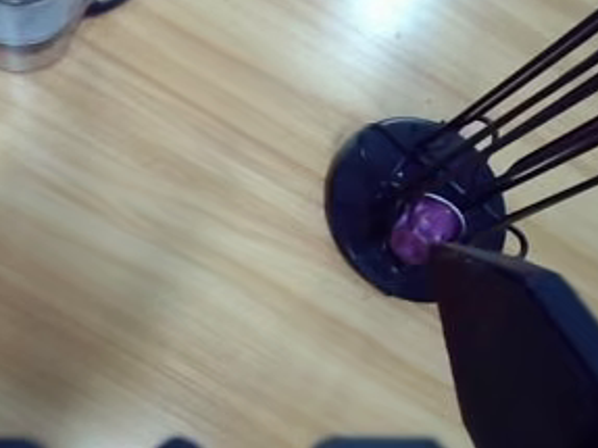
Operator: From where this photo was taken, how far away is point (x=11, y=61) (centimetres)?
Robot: Approx. 31.1 centimetres
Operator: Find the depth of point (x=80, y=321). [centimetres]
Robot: Approx. 29.3 centimetres
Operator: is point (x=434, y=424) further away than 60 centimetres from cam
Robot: No
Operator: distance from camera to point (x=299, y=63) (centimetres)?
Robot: Approx. 38.8 centimetres
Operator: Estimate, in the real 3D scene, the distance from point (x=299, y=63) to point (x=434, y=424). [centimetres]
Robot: Approx. 22.2 centimetres
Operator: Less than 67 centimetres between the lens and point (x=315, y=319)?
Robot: Yes
